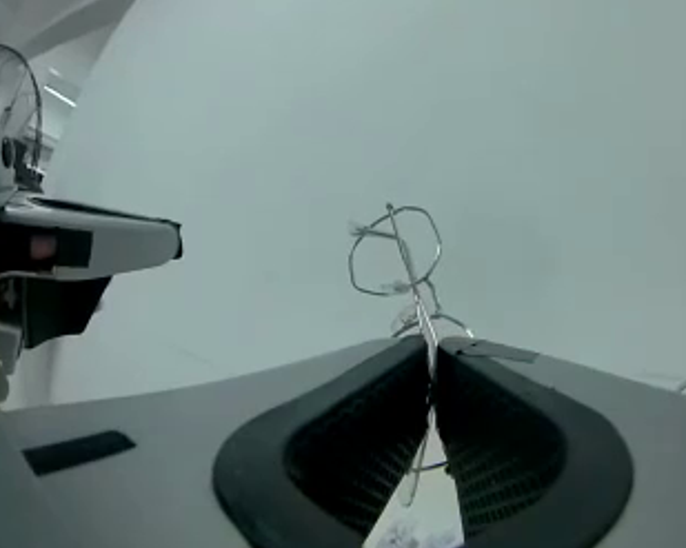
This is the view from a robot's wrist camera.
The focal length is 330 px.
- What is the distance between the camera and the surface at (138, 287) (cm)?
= 80.7
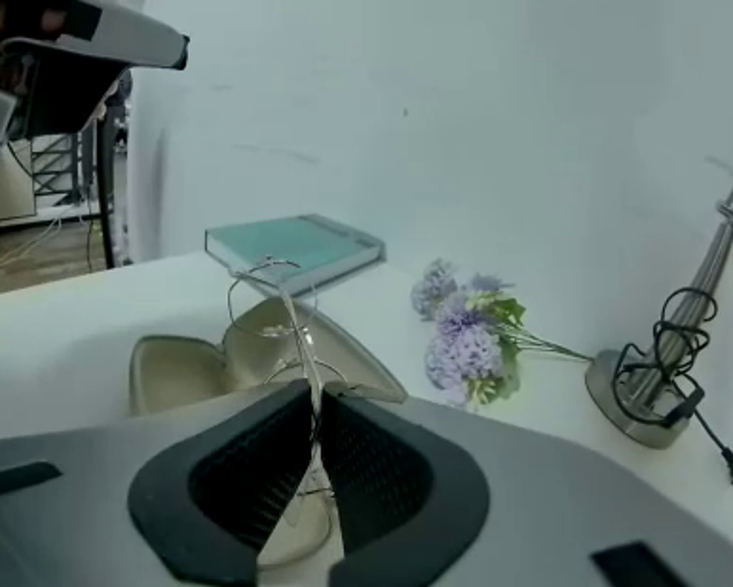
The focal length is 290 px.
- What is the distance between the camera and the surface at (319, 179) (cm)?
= 52.0
